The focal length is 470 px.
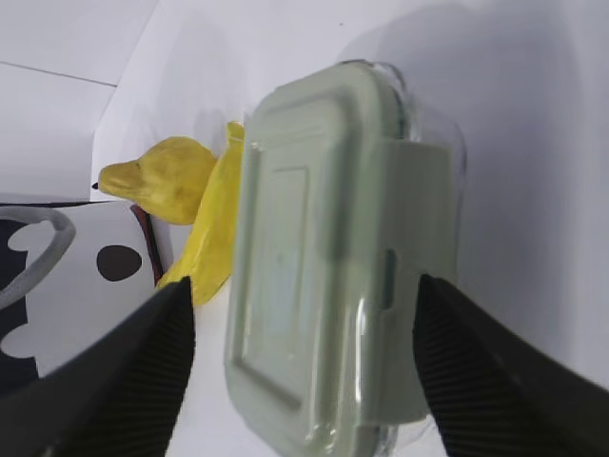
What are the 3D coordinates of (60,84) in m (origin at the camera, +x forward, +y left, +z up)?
(0.804, 0.421, 0.217)

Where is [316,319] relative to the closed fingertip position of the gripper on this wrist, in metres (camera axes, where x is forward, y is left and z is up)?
(0.034, -0.004, -0.010)

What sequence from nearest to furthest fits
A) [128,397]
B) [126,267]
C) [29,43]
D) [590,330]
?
[128,397], [590,330], [126,267], [29,43]

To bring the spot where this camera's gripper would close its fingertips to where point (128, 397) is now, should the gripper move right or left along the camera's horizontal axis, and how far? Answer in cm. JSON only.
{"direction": "left", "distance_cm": 2.9}

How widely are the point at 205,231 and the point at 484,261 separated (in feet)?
0.650

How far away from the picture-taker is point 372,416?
0.141 meters

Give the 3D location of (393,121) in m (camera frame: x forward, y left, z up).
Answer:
(0.147, -0.027, 0.028)

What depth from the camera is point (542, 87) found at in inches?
6.46

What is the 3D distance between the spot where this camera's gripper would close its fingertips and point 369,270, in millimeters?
31

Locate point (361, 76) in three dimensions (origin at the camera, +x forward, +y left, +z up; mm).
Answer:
(156, -18, 45)

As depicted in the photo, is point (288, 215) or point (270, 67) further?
point (270, 67)

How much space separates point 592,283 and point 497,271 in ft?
0.109

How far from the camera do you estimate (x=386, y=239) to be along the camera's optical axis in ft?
0.470

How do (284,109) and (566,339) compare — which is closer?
(566,339)

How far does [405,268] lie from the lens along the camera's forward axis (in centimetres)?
14.4

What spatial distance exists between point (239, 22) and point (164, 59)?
8.79 inches

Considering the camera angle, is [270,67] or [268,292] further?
[270,67]

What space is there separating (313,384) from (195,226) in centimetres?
19.8

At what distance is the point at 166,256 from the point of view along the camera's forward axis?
0.498 m

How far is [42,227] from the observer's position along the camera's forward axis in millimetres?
473

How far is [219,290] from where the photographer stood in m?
0.377

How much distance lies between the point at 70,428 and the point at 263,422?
0.129 meters

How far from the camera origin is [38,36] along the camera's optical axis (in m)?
0.685

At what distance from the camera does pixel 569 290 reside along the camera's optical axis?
14.8 cm

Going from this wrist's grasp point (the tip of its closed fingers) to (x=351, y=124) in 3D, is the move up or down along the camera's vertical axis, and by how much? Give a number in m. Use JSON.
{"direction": "up", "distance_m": 0.054}

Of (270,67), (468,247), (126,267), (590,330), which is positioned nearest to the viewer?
(590,330)
